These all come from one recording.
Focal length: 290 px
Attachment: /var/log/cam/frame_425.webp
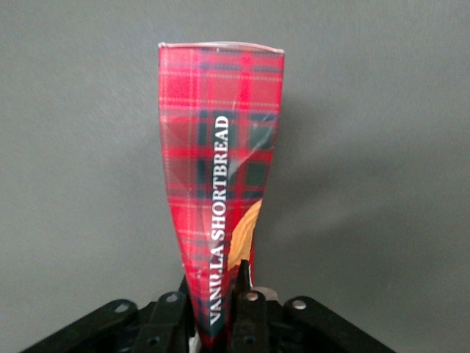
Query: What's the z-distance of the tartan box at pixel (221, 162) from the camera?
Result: 0.099 m
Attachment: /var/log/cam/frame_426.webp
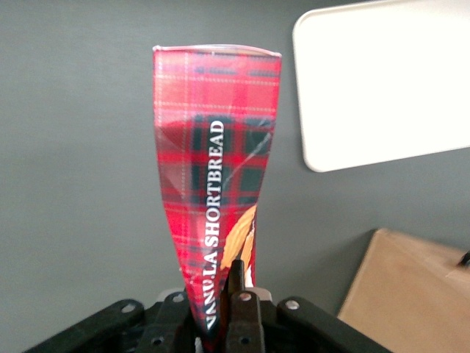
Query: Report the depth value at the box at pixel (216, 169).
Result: 0.090 m
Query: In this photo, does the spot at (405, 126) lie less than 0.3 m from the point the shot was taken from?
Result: No
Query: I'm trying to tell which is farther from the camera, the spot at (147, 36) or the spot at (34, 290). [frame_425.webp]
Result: The spot at (34, 290)
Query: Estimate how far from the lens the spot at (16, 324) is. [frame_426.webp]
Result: 0.555 m
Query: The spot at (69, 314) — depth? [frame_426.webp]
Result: 0.561 m
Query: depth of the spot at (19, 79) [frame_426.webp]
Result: 0.445 m
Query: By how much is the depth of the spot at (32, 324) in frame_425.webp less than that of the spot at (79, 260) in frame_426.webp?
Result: 0.306 m
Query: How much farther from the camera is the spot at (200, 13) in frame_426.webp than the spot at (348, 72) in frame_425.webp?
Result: 0.253 m
